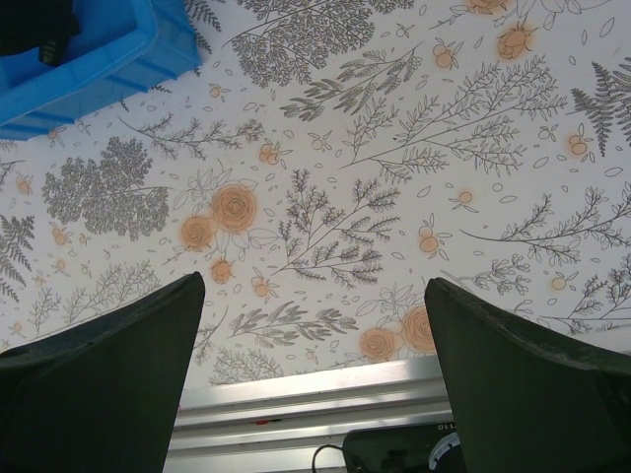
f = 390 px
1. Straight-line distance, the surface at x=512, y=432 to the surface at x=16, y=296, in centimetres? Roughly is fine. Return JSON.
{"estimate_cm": 45}
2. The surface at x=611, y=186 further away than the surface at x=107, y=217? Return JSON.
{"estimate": false}
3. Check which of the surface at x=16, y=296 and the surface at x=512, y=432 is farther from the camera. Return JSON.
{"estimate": "surface at x=16, y=296"}
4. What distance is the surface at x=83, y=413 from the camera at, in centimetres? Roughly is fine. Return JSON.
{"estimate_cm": 7}
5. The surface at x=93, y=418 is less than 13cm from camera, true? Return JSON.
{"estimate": true}
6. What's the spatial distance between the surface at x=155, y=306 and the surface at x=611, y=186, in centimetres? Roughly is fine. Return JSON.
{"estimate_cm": 29}
